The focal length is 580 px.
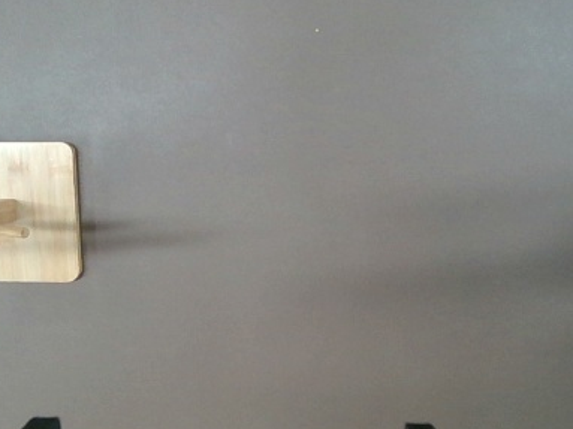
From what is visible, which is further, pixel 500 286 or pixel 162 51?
pixel 500 286

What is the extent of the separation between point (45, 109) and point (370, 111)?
0.36m

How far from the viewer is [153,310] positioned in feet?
2.22

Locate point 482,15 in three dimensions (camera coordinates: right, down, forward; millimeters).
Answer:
(213, -217, 645)

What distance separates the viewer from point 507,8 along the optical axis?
0.65 m

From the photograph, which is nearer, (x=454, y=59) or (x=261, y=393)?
(x=454, y=59)

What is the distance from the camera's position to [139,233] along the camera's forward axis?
2.180 feet

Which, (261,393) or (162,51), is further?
(261,393)

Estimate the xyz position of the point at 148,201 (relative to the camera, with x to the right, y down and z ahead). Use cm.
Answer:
(-15.8, -1.5, 66.0)

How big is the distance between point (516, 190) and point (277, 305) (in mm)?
306

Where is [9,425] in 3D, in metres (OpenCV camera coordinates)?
(-0.341, 0.260, 0.689)

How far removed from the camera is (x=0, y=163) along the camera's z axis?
0.64m

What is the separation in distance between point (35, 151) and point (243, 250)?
10.13 inches

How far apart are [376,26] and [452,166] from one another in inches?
7.00

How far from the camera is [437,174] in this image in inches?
26.21

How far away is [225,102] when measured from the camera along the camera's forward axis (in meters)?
0.65

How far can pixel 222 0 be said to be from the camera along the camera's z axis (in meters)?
0.63

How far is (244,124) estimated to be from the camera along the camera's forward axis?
652 mm

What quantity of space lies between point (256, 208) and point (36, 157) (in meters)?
0.25

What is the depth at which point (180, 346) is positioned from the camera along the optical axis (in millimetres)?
683

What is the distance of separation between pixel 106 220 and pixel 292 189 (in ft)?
0.71
